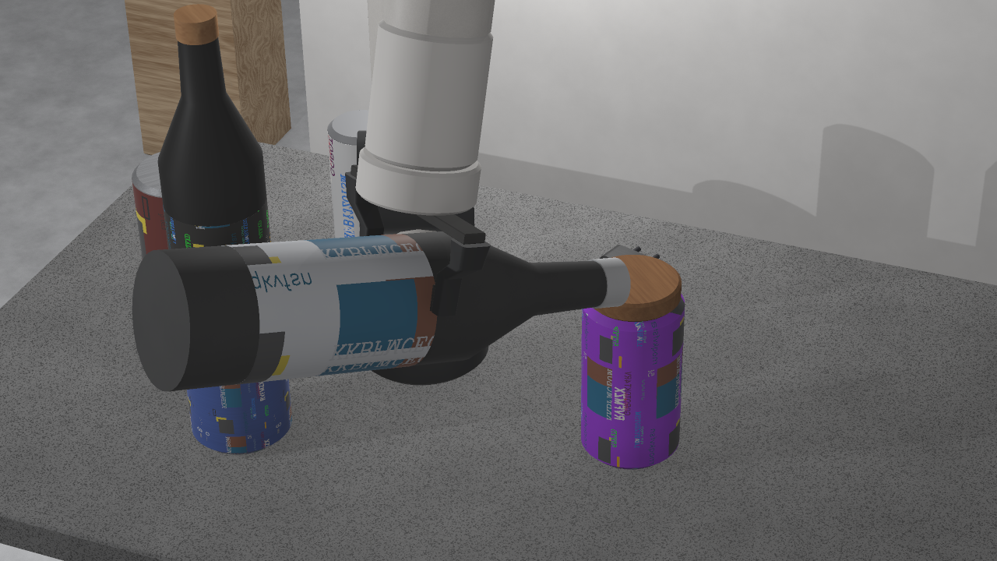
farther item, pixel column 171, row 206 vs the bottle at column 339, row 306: pixel column 171, row 206
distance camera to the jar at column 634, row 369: 1.4 m
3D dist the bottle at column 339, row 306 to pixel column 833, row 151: 0.9 m
